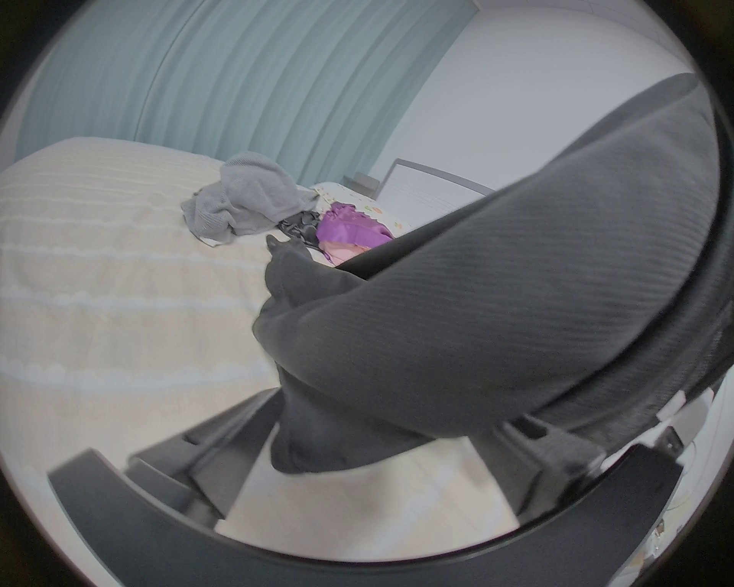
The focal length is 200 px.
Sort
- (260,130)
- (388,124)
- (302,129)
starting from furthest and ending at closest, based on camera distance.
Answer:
(388,124) > (302,129) > (260,130)

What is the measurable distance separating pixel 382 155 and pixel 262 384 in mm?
1725

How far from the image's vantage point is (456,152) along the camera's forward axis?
89.8cm

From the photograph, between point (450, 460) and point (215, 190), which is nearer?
point (450, 460)

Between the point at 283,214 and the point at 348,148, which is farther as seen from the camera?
the point at 348,148

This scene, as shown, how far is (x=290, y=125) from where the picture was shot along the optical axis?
3.314 feet

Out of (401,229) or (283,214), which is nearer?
(283,214)

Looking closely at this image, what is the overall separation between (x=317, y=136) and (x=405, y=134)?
2.110 ft

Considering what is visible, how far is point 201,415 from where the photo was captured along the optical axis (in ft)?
0.299

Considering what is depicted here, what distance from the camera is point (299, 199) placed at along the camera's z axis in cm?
39.5

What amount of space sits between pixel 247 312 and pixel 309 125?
4.874 ft

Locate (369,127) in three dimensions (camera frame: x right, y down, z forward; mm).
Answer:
(23, -1294, 1259)

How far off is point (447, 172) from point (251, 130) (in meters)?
1.229

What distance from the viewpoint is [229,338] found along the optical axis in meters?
0.148

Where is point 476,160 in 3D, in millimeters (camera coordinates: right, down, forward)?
(560, -677, 809)

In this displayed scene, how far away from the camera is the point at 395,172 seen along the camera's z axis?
119.9 cm

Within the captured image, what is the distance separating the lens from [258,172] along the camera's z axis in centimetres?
29.1

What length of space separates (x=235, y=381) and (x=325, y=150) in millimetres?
1621

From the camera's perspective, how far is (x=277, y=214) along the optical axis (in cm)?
35.3

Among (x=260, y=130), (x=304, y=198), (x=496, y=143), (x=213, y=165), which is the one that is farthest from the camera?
(x=260, y=130)

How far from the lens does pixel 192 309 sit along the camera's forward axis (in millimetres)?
145

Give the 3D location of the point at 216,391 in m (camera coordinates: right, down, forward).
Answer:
(-0.105, 0.069, 0.109)

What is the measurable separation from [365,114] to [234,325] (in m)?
1.710
